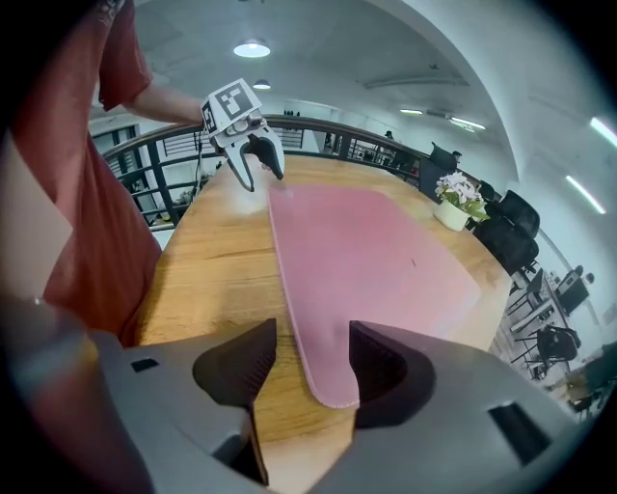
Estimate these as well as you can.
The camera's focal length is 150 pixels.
From the camera, how far is pixel [415, 135] (mm)? Leave out the unit.
Answer:
3742
distance from camera to the mat @ [366, 252] (mm)? Leave out the unit.
Answer:
231
Depth comparison between pixel [278, 354] and pixel [363, 360]: which is farther?
Answer:
pixel [278, 354]
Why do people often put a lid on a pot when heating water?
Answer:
A lid traps heat, so the water boils faster.
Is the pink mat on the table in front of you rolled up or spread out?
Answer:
The pink mat is spread out flat.
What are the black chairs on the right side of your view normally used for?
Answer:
Sitting on
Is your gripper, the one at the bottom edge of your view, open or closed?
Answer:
My gripper is open.
